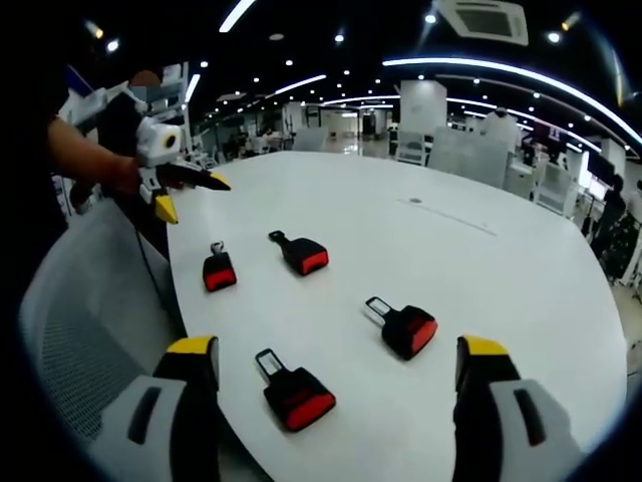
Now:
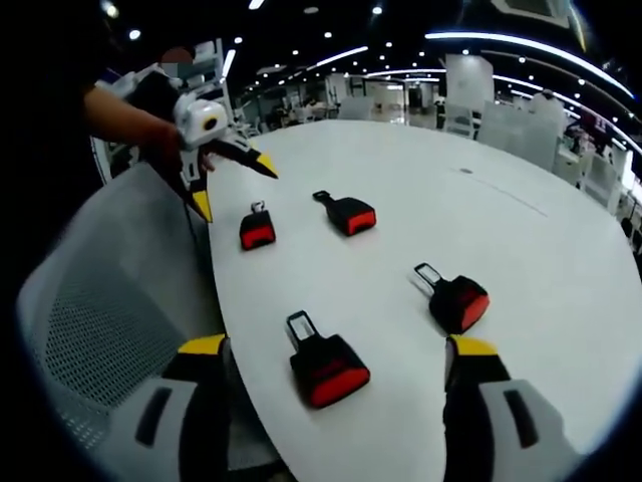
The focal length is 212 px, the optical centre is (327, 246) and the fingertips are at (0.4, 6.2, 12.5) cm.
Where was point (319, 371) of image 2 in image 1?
[291, 400]
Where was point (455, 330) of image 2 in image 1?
[408, 354]
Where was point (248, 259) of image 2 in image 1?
[212, 301]
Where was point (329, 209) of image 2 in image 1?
[284, 249]
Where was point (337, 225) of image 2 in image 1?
[292, 265]
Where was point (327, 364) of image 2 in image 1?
[296, 392]
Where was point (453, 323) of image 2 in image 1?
[405, 348]
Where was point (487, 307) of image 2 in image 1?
[435, 331]
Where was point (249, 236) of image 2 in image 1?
[211, 278]
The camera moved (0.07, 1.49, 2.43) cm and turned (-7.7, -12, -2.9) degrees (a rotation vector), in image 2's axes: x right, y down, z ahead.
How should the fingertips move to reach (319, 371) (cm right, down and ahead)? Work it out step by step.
Match in image 1: (291, 400)
Lens distortion: too large to triangulate
Depth: about 13.2 cm
Right of the camera: about -0.6 cm
Down from the camera: about 8.9 cm
From the fingertips = (right, down, depth) - fingertips = (-0.6, 8.9, 13.2) - (0.4, 6.2, 12.5) = (-1.0, 2.7, 0.7) cm
If I closed now, would that point be between the fingertips? no
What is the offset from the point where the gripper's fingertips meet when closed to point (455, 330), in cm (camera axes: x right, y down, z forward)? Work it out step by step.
Match in image 1: (408, 354)
Lens distortion: too large to triangulate
Depth: about 15.0 cm
Right of the camera: about 11.2 cm
Down from the camera: about 7.4 cm
From the fingertips = (right, down, depth) - fingertips = (11.2, 7.4, 15.0) - (0.4, 6.2, 12.5) = (10.8, 1.2, 2.5) cm
If I closed now, would that point be between the fingertips? no
